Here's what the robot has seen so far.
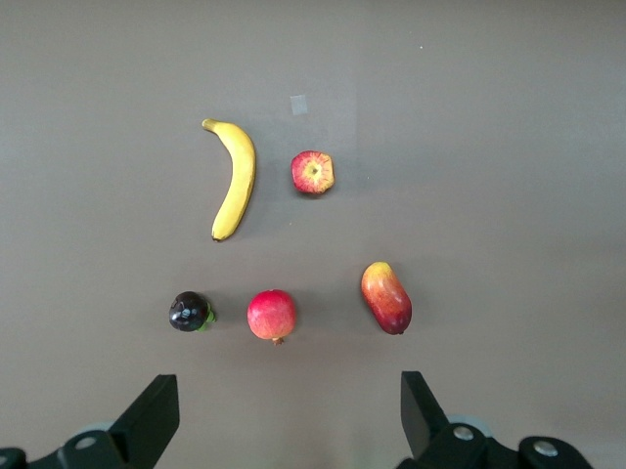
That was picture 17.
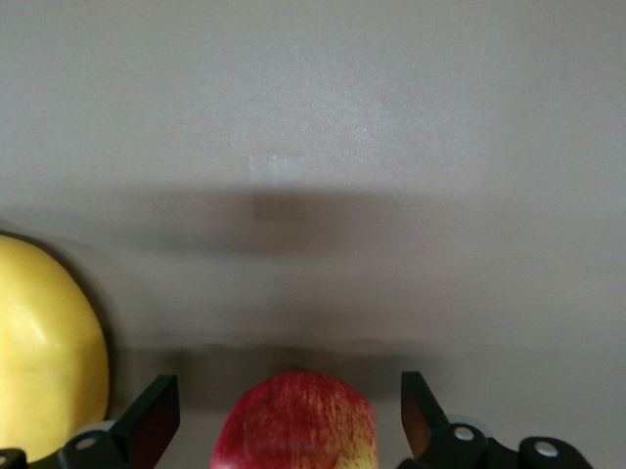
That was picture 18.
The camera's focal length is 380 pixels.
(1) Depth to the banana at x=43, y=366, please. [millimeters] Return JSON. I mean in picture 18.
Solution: {"estimate_mm": 148}
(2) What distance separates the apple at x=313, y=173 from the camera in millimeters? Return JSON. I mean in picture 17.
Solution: {"estimate_mm": 572}
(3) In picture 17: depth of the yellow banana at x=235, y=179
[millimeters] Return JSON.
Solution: {"estimate_mm": 582}
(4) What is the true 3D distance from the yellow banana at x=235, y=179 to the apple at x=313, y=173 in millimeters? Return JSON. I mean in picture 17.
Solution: {"estimate_mm": 121}
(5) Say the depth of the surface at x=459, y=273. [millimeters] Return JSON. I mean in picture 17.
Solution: {"estimate_mm": 647}
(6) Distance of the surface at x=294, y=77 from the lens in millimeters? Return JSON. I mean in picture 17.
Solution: {"estimate_mm": 597}
